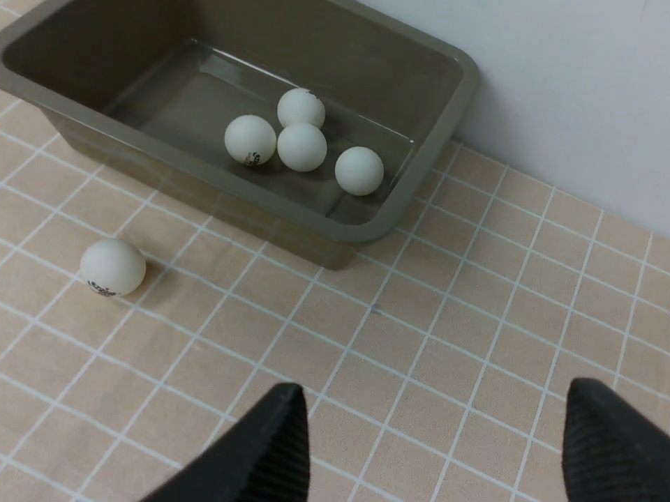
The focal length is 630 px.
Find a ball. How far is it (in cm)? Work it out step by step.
Pixel: (113, 262)
Endpoints: (112, 238), (112, 295)
Size in pixels = 295 − 238 = 57 px
True size ≈ 3.8 cm
Distance from the camera = focal length × true size / size in pixels = 630 × 3.8 / 57 = 42.0 cm
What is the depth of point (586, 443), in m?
0.105
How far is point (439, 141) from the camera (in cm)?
46.5
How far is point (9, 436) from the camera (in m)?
0.381
